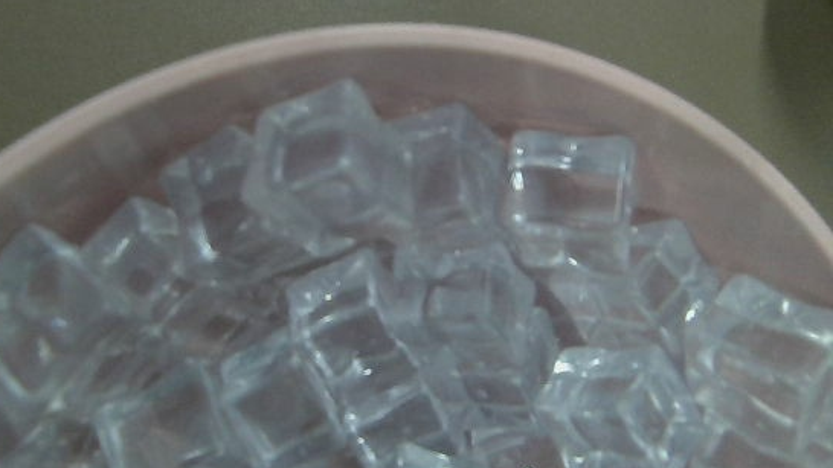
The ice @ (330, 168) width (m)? 0.029 meters.
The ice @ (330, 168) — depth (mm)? 118 millimeters.
